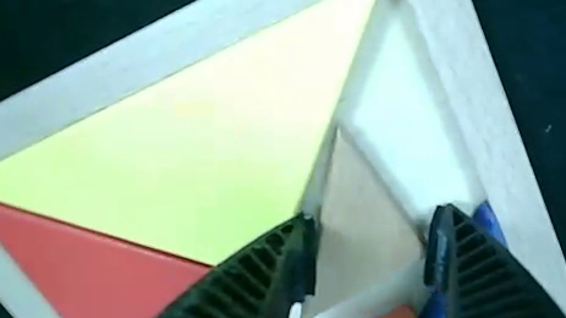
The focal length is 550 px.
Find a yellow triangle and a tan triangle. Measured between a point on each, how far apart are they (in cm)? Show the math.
Yellow triangle: pixel (196, 163), depth: about 12.2 cm
Tan triangle: pixel (369, 240), depth: about 13.1 cm
Difference across the image: about 4.3 cm
Depth difference = 13.1 - 12.2 = 0.9 cm
Distance = sqrt(difference across the image^2 + depth difference^2) = sqrt(4.3^2 + 0.9^2) = 4.4 cm
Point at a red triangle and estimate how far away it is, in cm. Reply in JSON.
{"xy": [109, 285], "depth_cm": 13.5}
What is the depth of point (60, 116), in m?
0.116
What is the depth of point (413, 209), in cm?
13.0
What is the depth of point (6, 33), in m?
0.110
